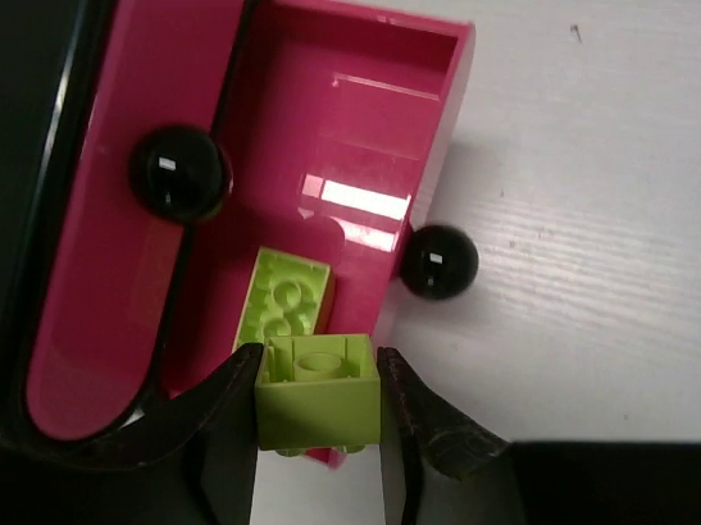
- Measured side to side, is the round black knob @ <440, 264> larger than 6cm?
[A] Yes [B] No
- [B]
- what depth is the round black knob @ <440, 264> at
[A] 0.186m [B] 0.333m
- [A]
